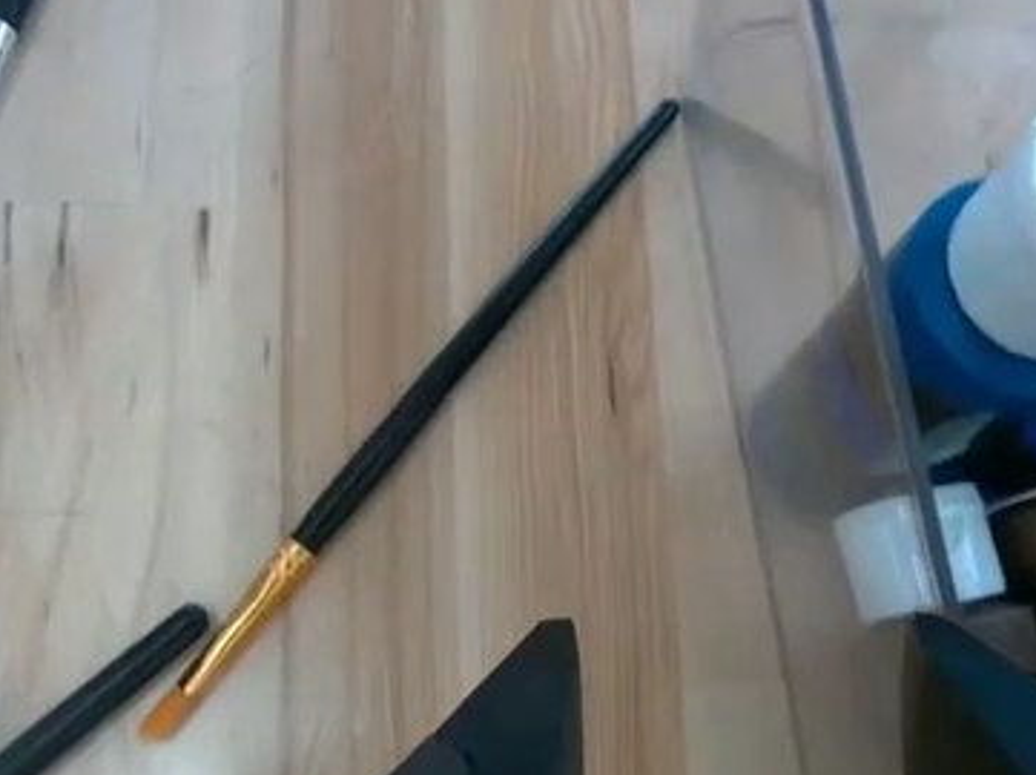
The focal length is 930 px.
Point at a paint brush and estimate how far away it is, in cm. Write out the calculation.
Position in the image: (420, 403)
Endpoints: (149, 740), (665, 101)
Apparent size = sqrt((665 - 149)^2 + (740 - 101)^2) = 821 px
Physical size: about 17.4 cm
Distance = focal length * physical size / apparent size = 930 * 17.4 / 821 = 19.7 cm
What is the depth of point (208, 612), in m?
0.175
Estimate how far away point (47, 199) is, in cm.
18.7
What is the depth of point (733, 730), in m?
0.189
